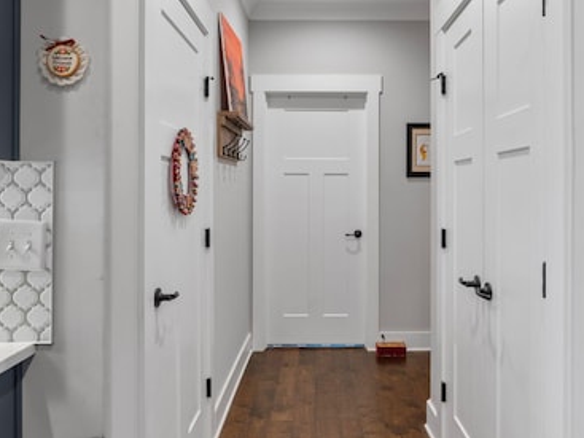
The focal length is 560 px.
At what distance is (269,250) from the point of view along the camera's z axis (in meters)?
4.47

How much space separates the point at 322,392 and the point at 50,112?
2654 millimetres

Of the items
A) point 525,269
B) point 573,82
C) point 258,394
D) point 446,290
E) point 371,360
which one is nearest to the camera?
point 573,82

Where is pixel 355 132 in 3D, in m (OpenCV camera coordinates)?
(0.51, -0.69, 4.39)

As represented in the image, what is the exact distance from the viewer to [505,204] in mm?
1781

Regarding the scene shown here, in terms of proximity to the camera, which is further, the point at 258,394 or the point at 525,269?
the point at 258,394

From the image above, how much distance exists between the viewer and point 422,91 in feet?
14.0

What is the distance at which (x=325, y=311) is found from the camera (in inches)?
177

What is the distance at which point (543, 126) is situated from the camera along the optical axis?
4.64 ft

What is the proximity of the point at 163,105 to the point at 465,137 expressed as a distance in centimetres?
121

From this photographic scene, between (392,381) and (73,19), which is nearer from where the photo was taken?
(73,19)

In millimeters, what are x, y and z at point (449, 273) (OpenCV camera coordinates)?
(722, 244, 2538)

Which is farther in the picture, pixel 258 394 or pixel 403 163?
pixel 403 163

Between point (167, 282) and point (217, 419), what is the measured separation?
1.22 m

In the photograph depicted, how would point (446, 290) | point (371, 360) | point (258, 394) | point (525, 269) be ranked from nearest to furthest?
point (525, 269)
point (446, 290)
point (258, 394)
point (371, 360)

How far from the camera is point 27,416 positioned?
1398mm

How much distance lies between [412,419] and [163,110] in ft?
7.11

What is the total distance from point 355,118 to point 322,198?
0.69m

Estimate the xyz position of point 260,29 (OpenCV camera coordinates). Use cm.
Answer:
(-25, -148, 429)

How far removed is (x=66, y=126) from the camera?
1.36m

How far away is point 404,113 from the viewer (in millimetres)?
4312

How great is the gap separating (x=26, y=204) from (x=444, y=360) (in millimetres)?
1979

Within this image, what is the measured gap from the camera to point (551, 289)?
1.39 meters
